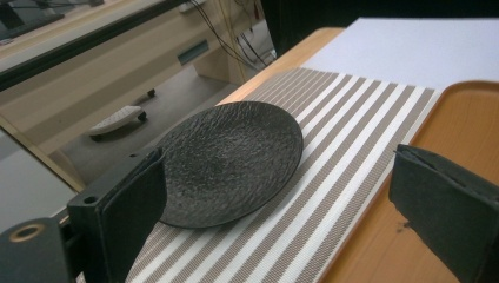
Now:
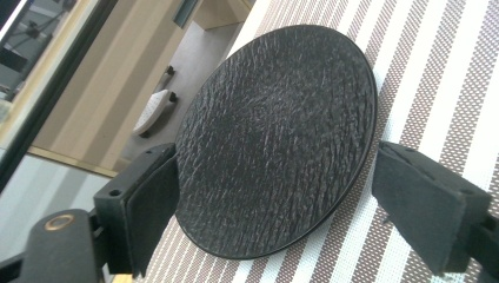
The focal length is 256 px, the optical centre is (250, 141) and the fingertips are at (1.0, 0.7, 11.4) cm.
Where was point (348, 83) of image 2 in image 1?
[289, 148]
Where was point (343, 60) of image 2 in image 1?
[290, 135]
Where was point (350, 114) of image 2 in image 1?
[283, 165]
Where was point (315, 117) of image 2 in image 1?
[263, 161]
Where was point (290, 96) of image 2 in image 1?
[252, 144]
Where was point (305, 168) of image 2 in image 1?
[245, 187]
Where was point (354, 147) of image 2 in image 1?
[278, 181]
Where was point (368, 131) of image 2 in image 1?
[289, 175]
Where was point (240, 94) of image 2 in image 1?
[219, 131]
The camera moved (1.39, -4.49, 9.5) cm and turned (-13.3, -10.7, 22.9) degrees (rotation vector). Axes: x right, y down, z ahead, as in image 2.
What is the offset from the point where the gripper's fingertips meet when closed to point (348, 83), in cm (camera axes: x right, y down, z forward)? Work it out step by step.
Same point in image 1: (289, 148)
Lens distortion: small
Without the rotation = (289, 148) rotated by (13.3, 10.7, -22.9) degrees = (328, 61)
Parallax in y = 61 - 83 = -22 px
Pixels from centre = 61 - 141 = -80 px
Depth = (focal length * move down - pixels from centre * move ahead) / parallax = (256 * (-4.49) - (-80) * 9.5) / (-22) = (-1149.44 - (-760)) / (-22) = -389.44 / (-22) = 17.7 cm
Right of the camera = (x - centre x) * depth / focal length = (348 - 250) * 17.7 / 256 = 6.8 cm
Down from the camera = (y - centre y) * depth / focal length = (83 - 141) * 17.7 / 256 = -4.0 cm
From the fingertips = (right, down, depth) - fingertips = (6.8, -4.0, 17.7) - (1.0, 0.7, 11.4) = (5.8, -4.7, 6.3) cm
Between the fingers? no
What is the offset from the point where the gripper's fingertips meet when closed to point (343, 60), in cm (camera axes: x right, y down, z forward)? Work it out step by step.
Same point in image 1: (290, 135)
Lens distortion: small
Without the rotation = (290, 135) rotated by (13.3, 10.7, -22.9) degrees = (324, 47)
Parallax in x = 324 - 343 = -19 px
Pixels from centre = 324 - 250 = 74 px
Depth = (focal length * move right - pixels from centre * move ahead) / parallax = (256 * 1.39 - 74 * 9.5) / (-19) = (355.84 - 703) / (-19) = -347.16 / (-19) = 18.3 cm
Right of the camera = (x - centre x) * depth / focal length = (343 - 250) * 18.3 / 256 = 6.6 cm
Down from the camera = (y - centre y) * depth / focal length = (60 - 141) * 18.3 / 256 = -5.8 cm
From the fingertips = (right, down, depth) - fingertips = (6.6, -5.8, 18.3) - (1.0, 0.7, 11.4) = (5.6, -6.5, 6.9) cm
Between the fingers? no
